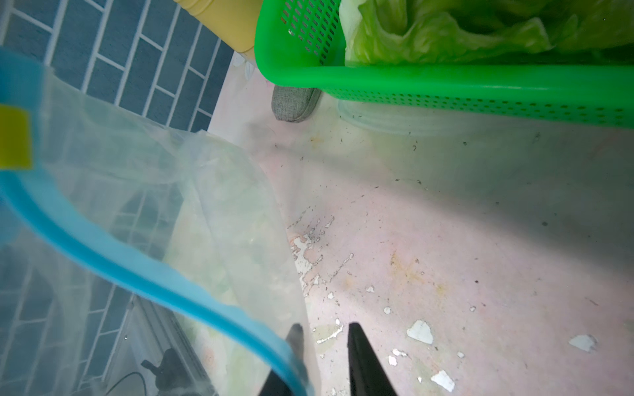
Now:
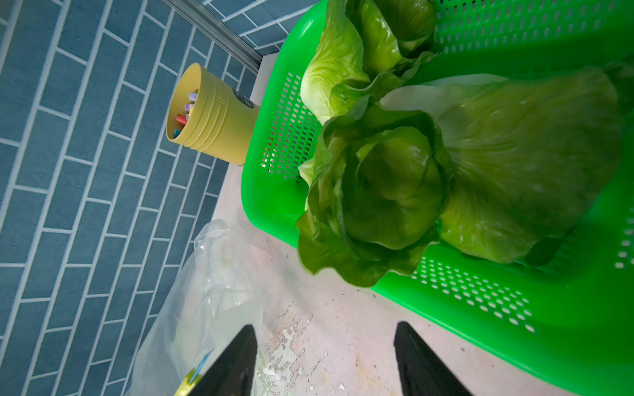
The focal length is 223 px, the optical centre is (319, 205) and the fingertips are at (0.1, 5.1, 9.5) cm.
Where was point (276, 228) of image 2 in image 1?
[306, 72]
